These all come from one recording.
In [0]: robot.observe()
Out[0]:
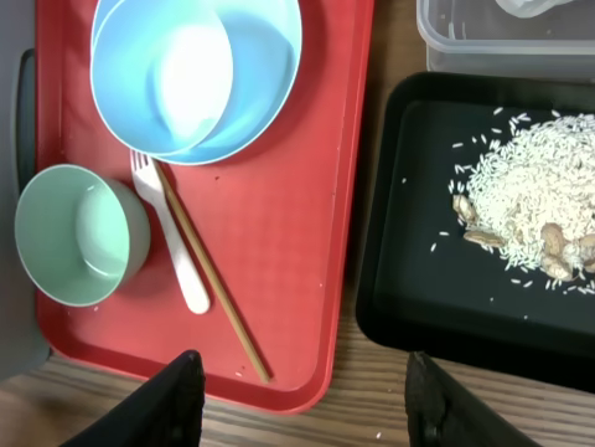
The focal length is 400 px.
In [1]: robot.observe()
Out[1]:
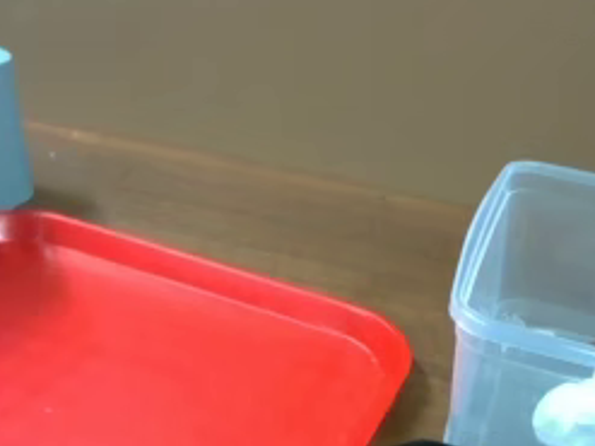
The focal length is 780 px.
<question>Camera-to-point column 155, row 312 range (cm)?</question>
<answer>45.8 centimetres</answer>
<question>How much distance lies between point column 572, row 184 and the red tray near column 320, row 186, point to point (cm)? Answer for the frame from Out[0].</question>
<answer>17.4 centimetres</answer>
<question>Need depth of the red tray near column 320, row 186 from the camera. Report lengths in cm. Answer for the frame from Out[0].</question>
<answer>31.9 centimetres</answer>
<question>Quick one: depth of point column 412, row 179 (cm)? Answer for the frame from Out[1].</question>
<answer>63.4 centimetres</answer>
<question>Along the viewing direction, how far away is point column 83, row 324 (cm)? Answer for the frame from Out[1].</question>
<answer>44.6 centimetres</answer>
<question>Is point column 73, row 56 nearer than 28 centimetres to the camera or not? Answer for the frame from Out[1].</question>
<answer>no</answer>
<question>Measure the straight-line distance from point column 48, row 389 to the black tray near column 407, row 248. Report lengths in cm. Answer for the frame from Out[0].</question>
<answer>39.9 centimetres</answer>
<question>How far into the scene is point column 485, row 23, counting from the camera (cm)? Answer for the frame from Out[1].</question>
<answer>56.3 centimetres</answer>
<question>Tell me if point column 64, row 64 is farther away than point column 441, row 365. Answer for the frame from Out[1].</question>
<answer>yes</answer>
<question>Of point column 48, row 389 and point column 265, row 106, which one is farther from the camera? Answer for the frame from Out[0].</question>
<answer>point column 48, row 389</answer>
